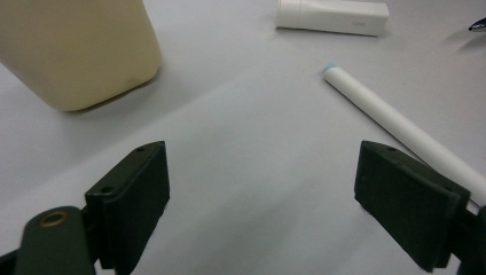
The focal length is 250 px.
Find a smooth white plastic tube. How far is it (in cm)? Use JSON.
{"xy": [434, 154], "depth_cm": 13.6}
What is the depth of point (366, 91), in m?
0.162
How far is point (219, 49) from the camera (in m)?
0.209
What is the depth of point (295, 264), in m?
0.117
